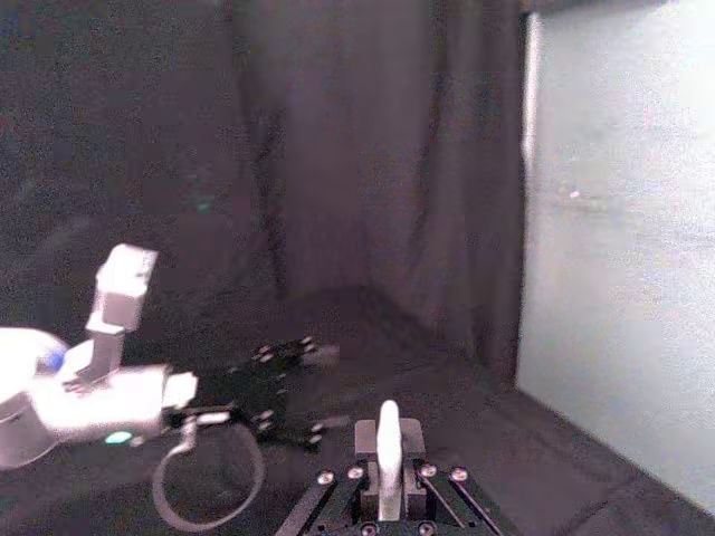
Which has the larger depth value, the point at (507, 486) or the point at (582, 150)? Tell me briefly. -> My answer is the point at (582, 150).
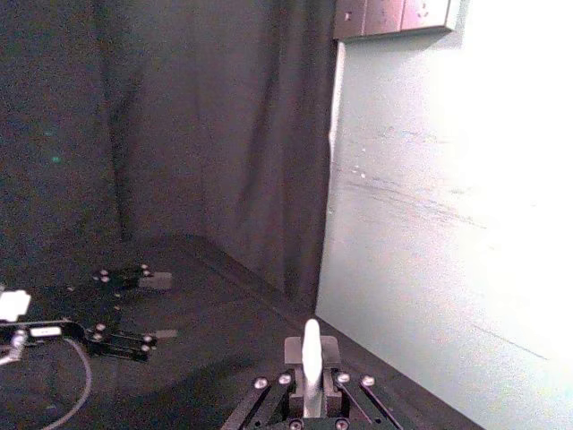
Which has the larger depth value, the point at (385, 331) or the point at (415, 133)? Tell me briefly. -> My answer is the point at (385, 331).
